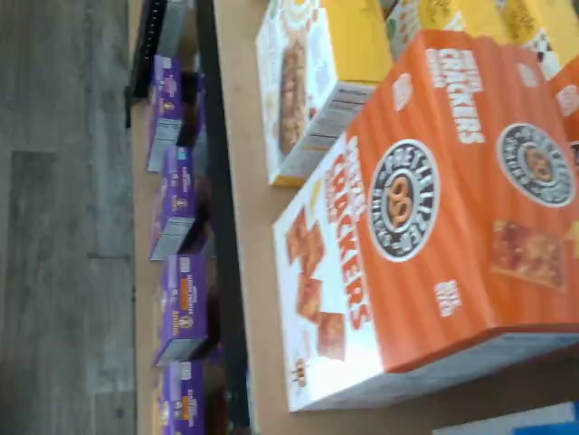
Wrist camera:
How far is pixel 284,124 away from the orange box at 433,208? about 20.9 cm
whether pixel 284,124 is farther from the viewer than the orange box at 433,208 yes
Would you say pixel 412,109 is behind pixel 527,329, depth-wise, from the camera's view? yes
